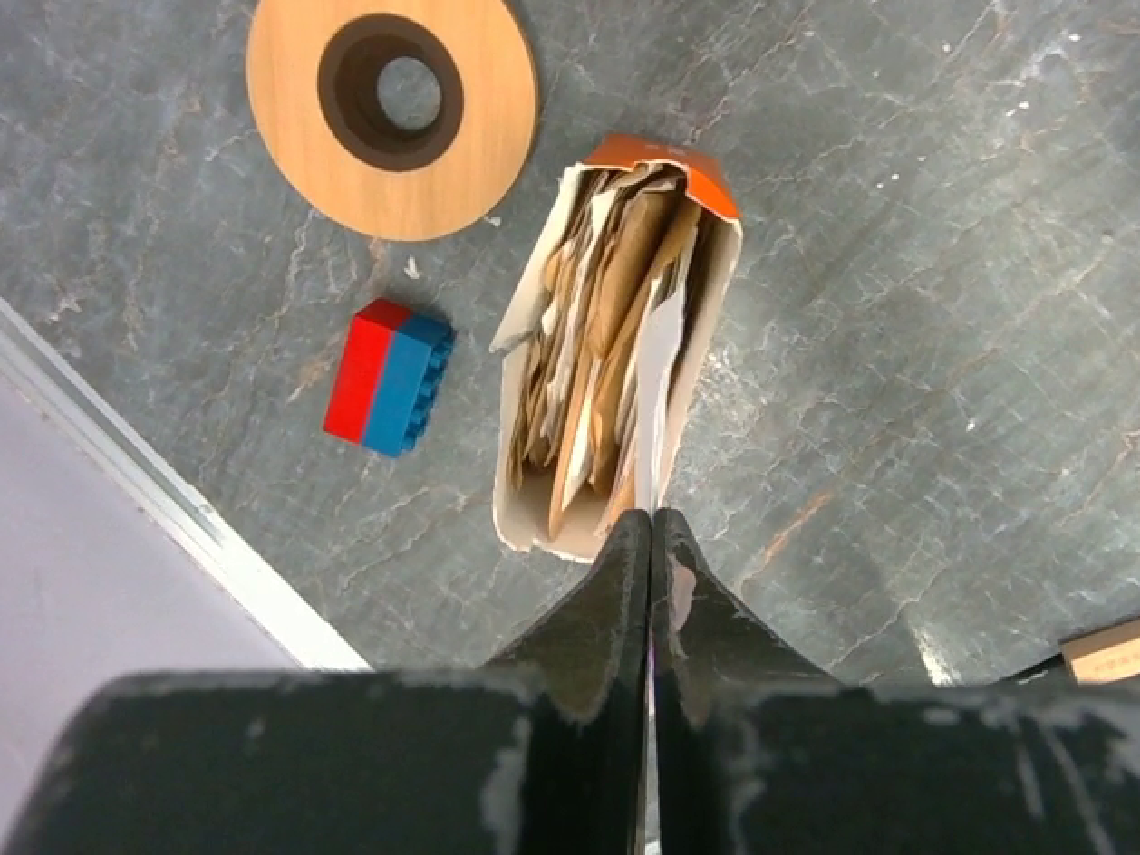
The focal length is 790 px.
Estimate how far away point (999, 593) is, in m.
0.438
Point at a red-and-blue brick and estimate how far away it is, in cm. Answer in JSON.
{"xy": [388, 377], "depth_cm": 36.7}
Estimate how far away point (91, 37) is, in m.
0.341
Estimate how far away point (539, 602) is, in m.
0.451
